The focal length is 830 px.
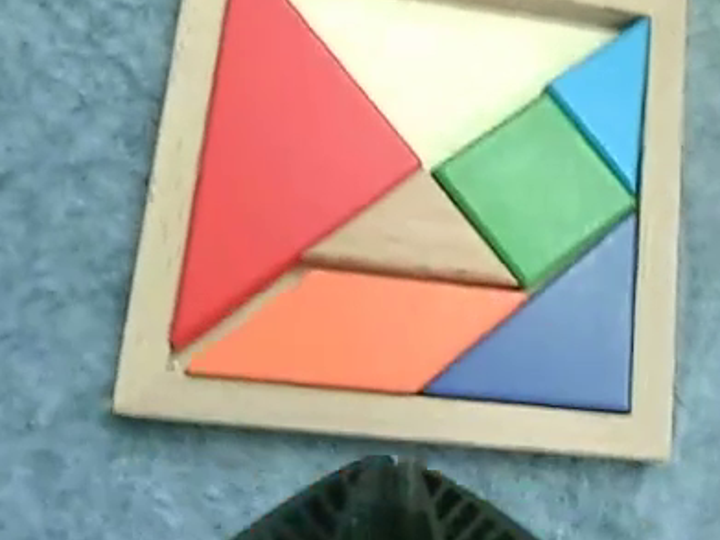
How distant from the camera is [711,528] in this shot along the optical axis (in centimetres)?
18.7

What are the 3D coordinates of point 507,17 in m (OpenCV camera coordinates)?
(0.038, -0.064, 0.214)

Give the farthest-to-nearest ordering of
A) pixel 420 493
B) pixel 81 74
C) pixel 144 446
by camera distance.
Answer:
pixel 81 74 > pixel 144 446 > pixel 420 493

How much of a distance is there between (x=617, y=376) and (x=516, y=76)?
0.079 meters

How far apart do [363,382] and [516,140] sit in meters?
0.068

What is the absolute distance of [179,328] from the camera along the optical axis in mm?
183

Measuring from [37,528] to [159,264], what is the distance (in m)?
0.060

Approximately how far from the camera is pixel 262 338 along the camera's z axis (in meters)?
0.183

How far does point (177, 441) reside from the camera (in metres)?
0.185

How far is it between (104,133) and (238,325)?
56mm

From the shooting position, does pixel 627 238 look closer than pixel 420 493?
No

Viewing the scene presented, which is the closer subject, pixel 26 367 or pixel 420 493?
pixel 420 493

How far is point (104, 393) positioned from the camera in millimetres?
186

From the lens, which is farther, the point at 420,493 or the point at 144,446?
the point at 144,446

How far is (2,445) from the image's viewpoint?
0.182m

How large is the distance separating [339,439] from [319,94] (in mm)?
80

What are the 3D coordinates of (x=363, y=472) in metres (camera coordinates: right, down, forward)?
(0.000, 0.030, 0.121)

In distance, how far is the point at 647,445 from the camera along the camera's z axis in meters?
0.182

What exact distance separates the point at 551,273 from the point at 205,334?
79mm

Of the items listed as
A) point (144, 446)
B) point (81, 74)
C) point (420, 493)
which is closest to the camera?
point (420, 493)

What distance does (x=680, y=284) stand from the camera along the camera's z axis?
20.2cm

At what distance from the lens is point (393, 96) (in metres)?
0.205

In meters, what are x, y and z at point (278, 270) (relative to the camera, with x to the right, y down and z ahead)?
(-0.018, 0.000, 0.188)
